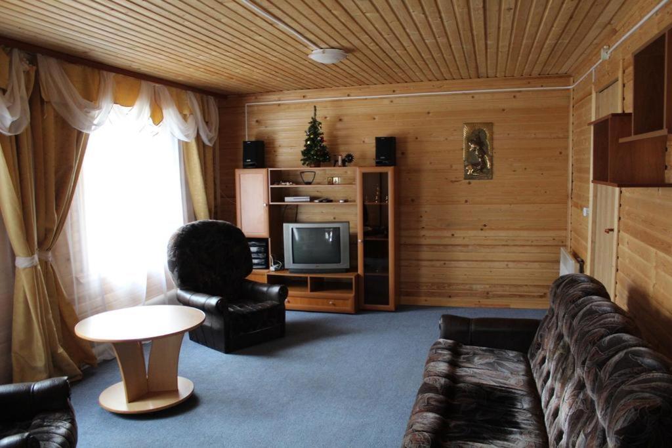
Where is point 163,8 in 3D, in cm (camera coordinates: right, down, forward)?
(-97, -122, 300)

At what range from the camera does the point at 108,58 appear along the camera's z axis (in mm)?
4230

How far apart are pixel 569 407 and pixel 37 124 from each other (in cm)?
380

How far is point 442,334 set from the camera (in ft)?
11.1

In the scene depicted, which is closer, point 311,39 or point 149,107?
point 311,39

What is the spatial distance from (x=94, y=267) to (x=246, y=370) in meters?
1.59

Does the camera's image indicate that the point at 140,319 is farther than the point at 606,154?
Yes

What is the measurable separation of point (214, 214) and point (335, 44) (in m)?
3.06

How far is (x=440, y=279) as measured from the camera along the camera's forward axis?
593 centimetres

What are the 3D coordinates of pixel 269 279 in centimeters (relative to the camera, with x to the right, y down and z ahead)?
(-75, 62, 596)

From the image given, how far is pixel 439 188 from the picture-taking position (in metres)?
5.82

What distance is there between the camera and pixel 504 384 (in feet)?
8.87

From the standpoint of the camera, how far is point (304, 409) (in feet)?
11.3

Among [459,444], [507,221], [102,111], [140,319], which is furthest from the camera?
[507,221]

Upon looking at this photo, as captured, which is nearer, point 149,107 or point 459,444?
point 459,444

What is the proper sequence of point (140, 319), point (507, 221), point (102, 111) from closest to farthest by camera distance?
point (140, 319) < point (102, 111) < point (507, 221)

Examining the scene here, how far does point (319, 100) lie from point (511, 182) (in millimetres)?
2306

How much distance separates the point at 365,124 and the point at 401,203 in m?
0.96

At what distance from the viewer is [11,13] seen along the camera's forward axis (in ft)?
9.88

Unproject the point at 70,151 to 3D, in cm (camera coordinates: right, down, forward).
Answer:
(-203, -55, 407)

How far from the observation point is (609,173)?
8.53 feet

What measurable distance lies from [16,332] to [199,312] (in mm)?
1253

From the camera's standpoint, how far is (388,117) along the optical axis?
19.3ft
